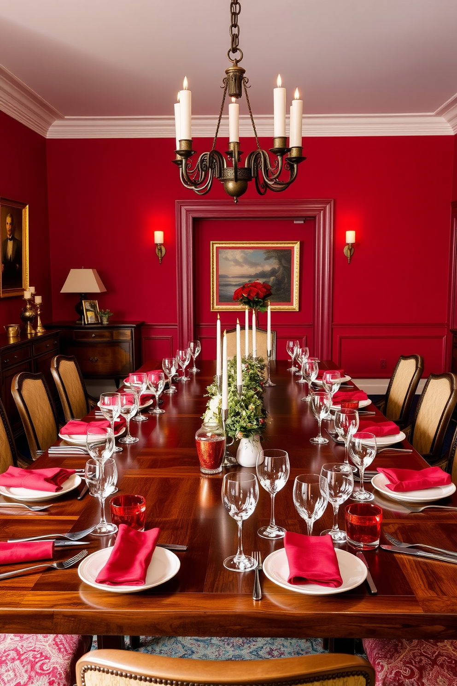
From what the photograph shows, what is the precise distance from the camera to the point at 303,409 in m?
2.92

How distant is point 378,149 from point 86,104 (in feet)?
10.5

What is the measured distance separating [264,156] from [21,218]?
371 cm

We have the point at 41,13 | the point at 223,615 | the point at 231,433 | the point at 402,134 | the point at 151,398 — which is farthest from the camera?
the point at 402,134

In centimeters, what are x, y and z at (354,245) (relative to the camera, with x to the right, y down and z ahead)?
(145, -112, 642)

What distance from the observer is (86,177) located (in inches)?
250

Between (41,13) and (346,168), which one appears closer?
(41,13)

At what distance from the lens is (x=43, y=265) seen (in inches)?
246

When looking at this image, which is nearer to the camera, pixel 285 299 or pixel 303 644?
pixel 303 644

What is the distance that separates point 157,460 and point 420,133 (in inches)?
217

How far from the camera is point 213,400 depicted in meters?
2.05

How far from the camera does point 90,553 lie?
54.6 inches

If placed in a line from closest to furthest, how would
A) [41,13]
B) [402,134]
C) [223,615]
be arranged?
[223,615] → [41,13] → [402,134]

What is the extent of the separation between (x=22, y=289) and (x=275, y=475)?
15.6 ft

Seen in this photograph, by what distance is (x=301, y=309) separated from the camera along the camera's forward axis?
6.72 metres

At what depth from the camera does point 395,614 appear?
45.5 inches

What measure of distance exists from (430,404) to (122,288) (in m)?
4.34

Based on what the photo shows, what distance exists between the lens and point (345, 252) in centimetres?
635

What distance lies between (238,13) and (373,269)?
4.41 m

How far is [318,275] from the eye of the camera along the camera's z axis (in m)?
6.48

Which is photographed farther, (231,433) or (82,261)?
(82,261)

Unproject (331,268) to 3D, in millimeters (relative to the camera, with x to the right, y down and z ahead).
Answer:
(1193, -859, 6434)

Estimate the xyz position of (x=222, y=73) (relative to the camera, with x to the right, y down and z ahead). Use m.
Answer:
(-0.05, -2.34, 4.83)
